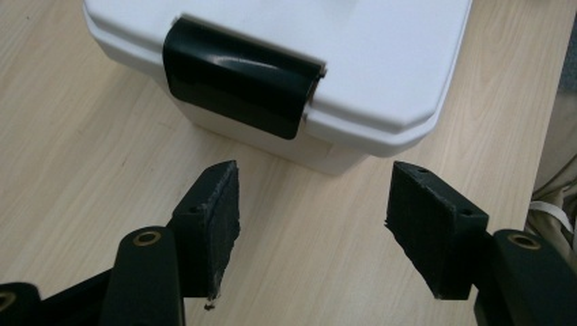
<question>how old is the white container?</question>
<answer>can't tell from the photo</answer>
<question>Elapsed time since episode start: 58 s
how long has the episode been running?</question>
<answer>58 s</answer>
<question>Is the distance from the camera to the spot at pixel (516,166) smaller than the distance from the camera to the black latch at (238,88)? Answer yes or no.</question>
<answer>No.</answer>
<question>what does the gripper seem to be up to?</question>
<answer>probably reaching for the white container</answer>
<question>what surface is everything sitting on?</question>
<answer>It's a light wood-grain tabletop.</answer>
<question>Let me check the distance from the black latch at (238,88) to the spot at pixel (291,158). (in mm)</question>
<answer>Approximately 130 mm.</answer>
